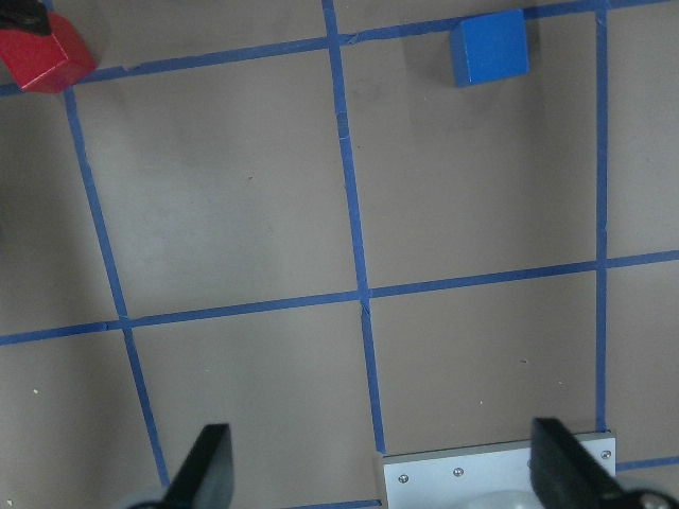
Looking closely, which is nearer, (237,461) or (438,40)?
(438,40)

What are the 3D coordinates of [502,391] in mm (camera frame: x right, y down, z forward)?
(171, 147, 526)

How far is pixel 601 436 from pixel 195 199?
0.496 meters

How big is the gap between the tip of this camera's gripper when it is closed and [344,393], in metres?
0.377

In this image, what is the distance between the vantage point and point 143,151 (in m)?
0.464

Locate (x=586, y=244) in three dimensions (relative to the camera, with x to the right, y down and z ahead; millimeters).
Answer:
(241, -10, 486)

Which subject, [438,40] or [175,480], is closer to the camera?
[175,480]

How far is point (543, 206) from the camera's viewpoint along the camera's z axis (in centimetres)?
47.7

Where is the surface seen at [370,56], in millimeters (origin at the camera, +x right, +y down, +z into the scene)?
(26, -178, 443)

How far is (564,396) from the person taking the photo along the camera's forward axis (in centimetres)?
52.7

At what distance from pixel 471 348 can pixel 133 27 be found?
44.5 centimetres

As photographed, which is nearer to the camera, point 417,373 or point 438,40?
point 438,40

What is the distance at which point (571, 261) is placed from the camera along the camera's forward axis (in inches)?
19.29

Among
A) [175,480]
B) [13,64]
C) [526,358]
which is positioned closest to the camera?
[175,480]

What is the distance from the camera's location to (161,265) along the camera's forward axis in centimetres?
49.1

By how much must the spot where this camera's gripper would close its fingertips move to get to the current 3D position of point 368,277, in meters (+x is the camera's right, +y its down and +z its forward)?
(0.015, -0.035, 0.334)

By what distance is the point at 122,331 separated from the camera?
0.508 meters

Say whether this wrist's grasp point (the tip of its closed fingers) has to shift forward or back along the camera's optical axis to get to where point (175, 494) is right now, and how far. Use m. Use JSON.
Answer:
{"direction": "back", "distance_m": 0.049}

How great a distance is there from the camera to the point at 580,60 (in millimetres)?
444

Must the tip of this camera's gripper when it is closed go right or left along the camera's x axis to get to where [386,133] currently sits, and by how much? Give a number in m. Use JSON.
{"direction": "right", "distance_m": 0.030}

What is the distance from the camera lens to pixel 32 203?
0.476 meters

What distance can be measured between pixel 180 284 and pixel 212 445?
388mm

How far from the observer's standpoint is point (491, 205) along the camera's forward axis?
1.562 feet

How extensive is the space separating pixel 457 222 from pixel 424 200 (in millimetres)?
39

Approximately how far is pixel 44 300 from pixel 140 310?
0.322 feet

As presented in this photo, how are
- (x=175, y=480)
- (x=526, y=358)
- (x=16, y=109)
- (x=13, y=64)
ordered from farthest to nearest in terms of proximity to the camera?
(x=526, y=358) → (x=16, y=109) → (x=13, y=64) → (x=175, y=480)

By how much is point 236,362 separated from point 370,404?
0.493 ft
